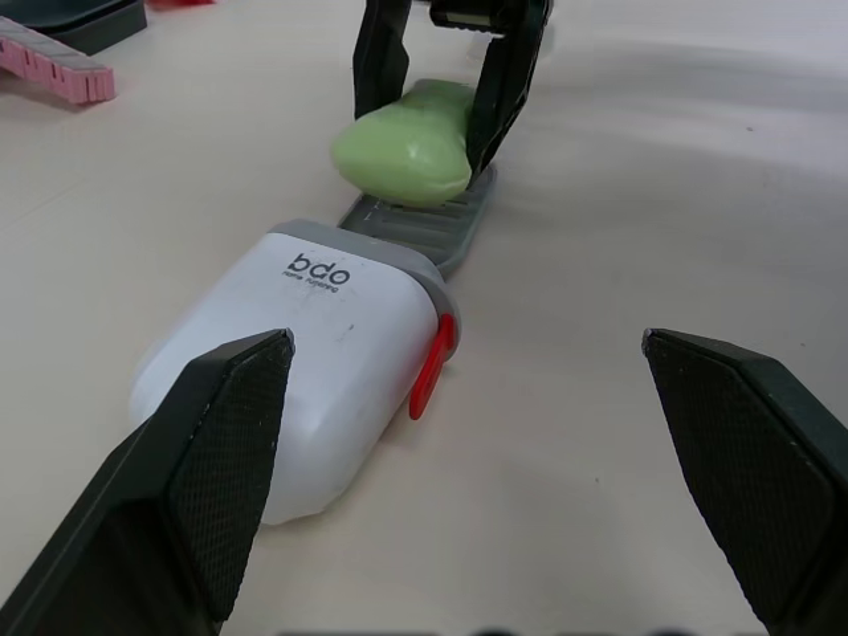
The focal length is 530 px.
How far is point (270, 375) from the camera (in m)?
0.092
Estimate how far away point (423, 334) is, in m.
0.153
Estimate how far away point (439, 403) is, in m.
0.171
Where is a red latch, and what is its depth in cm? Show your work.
Position in the image: (443, 343)
Endpoints: (413, 417), (452, 317)
Apparent size = sqrt((452 - 413)**2 + (417 - 317)**2) = 107 px
Real size ~ 3.2 cm
Depth = focal length * real size / apparent size = 530 * 3.2 / 107 = 15.9 cm
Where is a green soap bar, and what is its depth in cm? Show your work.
Position in the image: (402, 153)
Endpoints: (336, 140), (464, 144)
Apparent size = sqrt((464 - 336)**2 + (144 - 140)**2) = 128 px
Real size ~ 5.0 cm
Depth = focal length * real size / apparent size = 530 * 5.0 / 128 = 20.7 cm
